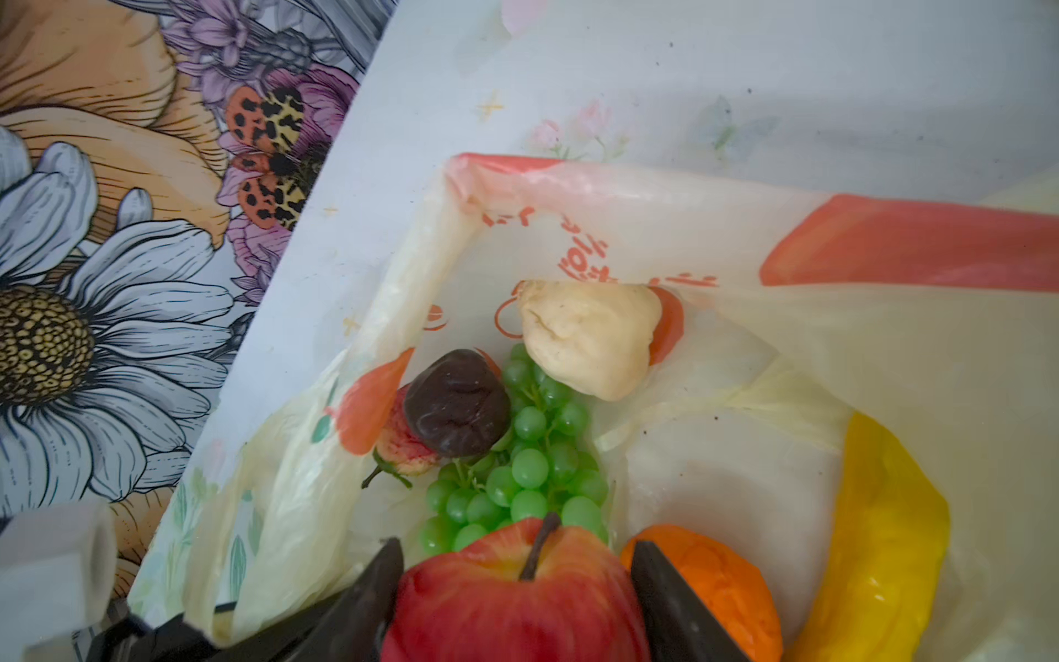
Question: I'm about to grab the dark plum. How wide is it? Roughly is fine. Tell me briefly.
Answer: Best guess: 2 inches.

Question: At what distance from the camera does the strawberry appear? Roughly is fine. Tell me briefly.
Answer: About 9 inches from the camera.

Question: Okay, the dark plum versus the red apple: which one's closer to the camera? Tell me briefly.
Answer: I'd say the red apple.

